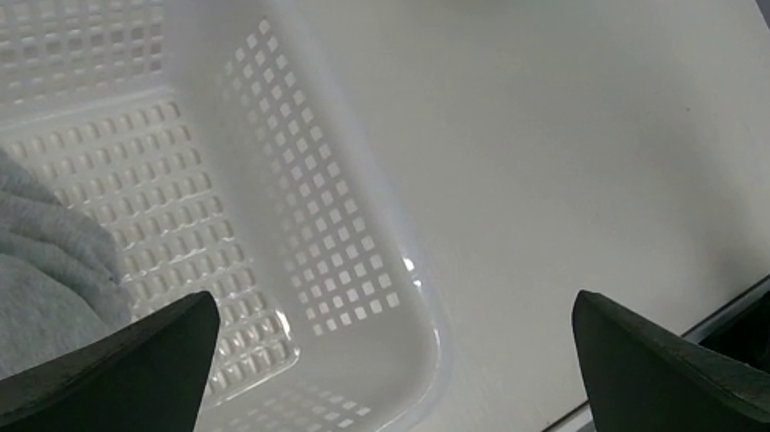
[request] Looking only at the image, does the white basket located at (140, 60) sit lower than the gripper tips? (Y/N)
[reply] N
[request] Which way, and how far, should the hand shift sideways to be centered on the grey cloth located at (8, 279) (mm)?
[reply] 162 mm to the left
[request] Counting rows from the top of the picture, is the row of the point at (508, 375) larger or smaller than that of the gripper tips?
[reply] larger
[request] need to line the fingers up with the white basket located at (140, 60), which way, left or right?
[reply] left
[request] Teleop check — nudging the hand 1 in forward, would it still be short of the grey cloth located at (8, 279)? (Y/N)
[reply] Y
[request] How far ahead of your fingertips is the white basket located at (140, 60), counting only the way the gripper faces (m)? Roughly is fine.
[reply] around 0.21 m
